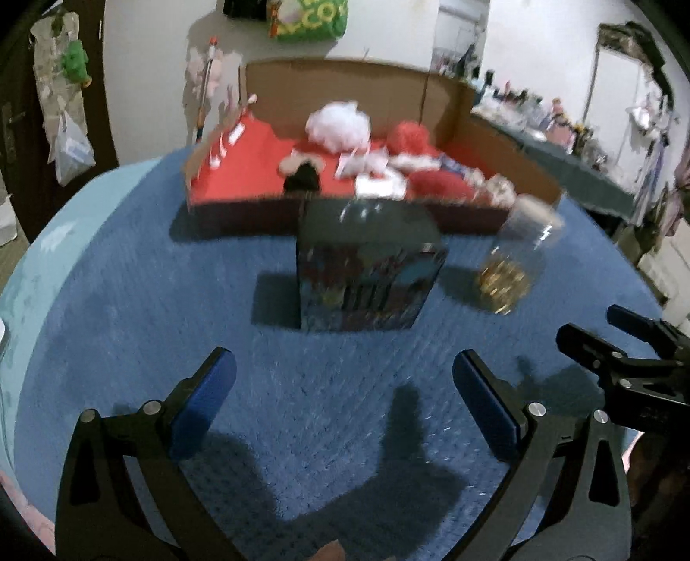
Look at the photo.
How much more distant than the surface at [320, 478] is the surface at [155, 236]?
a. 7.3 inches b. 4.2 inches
b. 4.2 inches
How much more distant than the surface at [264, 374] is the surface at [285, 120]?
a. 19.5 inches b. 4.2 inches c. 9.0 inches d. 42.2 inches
c. 9.0 inches
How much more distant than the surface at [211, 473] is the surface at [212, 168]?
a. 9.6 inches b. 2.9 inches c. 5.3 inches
c. 5.3 inches
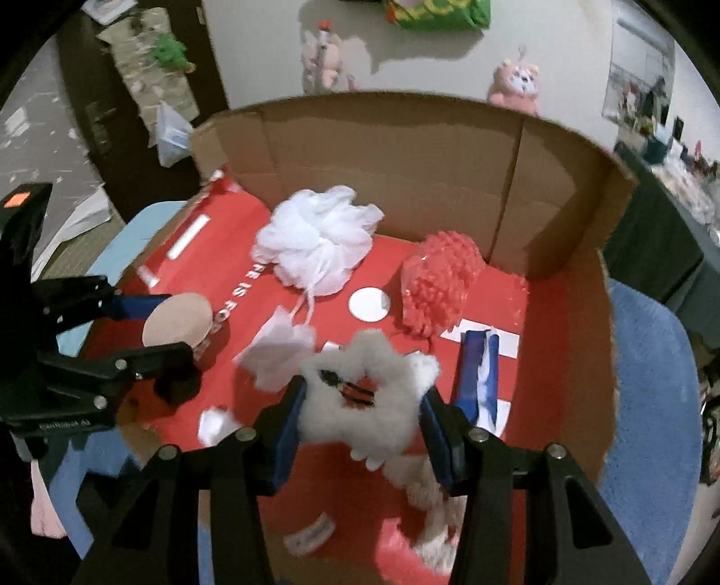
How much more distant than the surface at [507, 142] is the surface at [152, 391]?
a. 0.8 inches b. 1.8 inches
b. 1.8 inches
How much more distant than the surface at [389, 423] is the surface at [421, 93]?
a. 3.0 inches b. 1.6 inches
b. 1.6 inches
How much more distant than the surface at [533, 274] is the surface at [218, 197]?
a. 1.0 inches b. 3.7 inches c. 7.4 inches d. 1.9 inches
d. 1.9 inches
